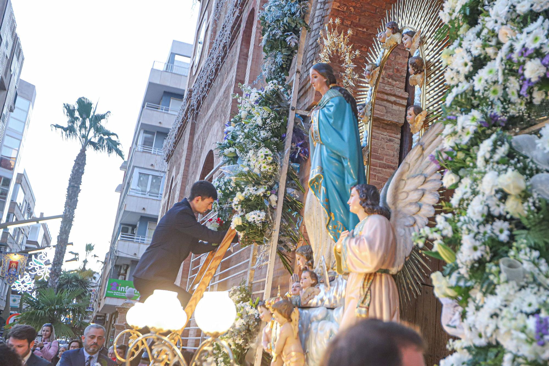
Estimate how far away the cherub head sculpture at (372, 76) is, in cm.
609.8
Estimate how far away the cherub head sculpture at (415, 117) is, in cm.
555.1
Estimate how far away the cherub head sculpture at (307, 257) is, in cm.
515.6
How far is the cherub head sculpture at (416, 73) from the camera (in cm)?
572.7
